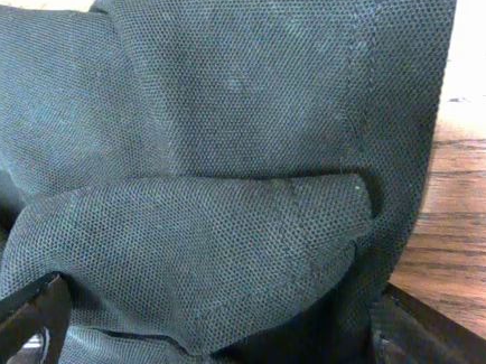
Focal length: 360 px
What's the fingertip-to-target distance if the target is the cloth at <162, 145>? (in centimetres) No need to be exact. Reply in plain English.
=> From the fingertips, the distance to the cloth at <162, 145> comes to 4 centimetres.
